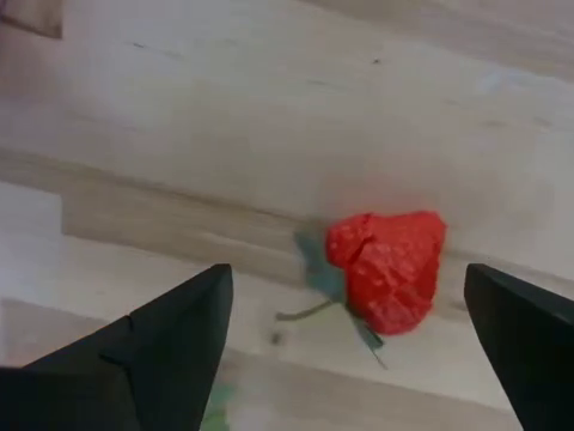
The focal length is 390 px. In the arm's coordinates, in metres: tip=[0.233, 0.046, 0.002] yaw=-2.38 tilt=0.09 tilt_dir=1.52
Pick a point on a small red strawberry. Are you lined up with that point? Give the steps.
Small red strawberry: pixel (385, 285)
Spot straight below the gripper: (362, 281)
Error right in the picture ≈ 0.006 m
Error up in the picture ≈ 0.002 m
Picture right, in the arm's axes = (cos(yaw), sin(yaw)) = (cos(-2.38), sin(-2.38)) = (-0.724, -0.690)
Picture up, in the arm's axes = (-sin(yaw), cos(yaw)) = (0.690, -0.724)
Move = error right · picture right + error up · picture up = 0.006 · (-0.724, -0.690) + 0.002 · (0.690, -0.724) = (-0.003, -0.006) m
Target = tip + move = (0.233, 0.046) + (-0.003, -0.006) = (0.230, 0.040) m
Length of the move = √((-0.003)² + (-0.006)²) = 0.007 m
Lined up (within 0.02 m)? 0.007 < 0.02, so yes
